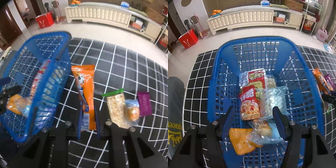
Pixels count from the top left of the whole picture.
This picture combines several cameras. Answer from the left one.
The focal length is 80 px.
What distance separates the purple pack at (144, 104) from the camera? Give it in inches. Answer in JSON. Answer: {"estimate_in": 7.2}
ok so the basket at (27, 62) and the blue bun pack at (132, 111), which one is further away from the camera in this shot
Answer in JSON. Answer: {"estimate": "basket"}
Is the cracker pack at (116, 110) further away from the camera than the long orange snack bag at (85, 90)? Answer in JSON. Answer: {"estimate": true}
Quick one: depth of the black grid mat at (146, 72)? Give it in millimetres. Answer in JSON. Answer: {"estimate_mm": 231}
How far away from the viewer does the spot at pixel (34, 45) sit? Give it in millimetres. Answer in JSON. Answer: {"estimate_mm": 202}
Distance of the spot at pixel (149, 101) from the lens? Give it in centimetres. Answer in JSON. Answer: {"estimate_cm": 18.4}
